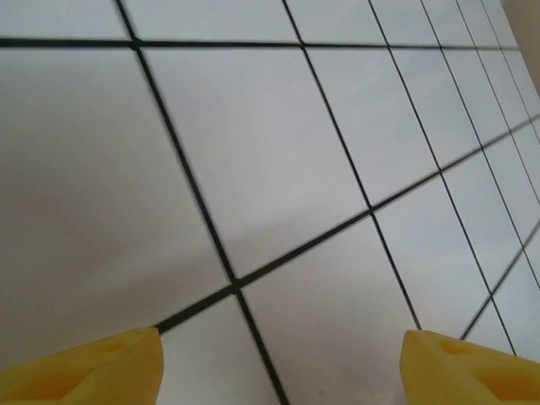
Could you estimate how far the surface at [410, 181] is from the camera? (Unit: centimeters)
~24.4 centimeters.

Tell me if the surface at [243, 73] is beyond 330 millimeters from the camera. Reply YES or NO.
NO.

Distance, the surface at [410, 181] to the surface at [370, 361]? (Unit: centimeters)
~12.1 centimeters.

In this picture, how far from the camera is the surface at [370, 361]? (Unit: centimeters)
~17.6 centimeters.

